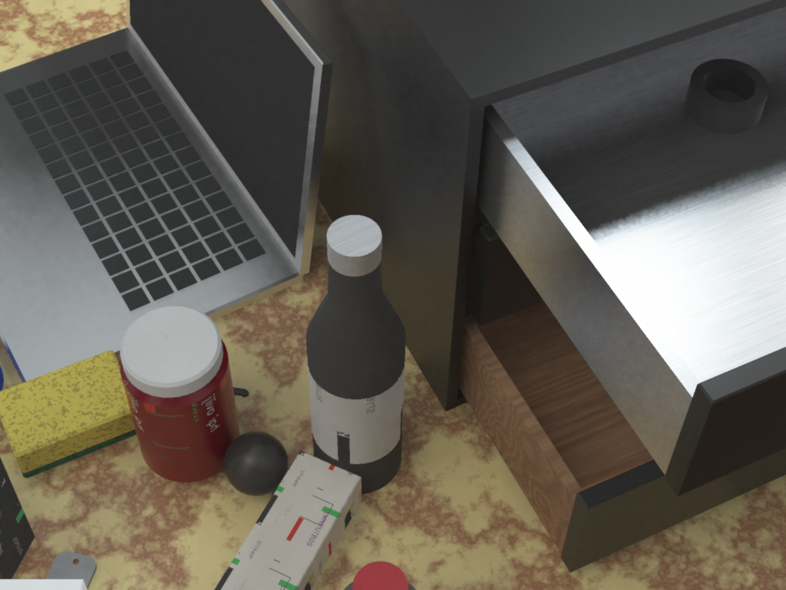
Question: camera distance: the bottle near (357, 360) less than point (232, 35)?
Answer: Yes

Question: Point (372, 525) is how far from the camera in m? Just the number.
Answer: 0.85

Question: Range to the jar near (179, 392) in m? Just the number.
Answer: 0.79

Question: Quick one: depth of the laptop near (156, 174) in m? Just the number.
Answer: 1.03

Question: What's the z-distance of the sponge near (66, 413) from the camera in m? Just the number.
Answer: 0.87

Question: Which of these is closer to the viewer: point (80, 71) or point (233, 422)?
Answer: point (233, 422)

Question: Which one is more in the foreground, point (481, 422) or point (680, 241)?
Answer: point (680, 241)

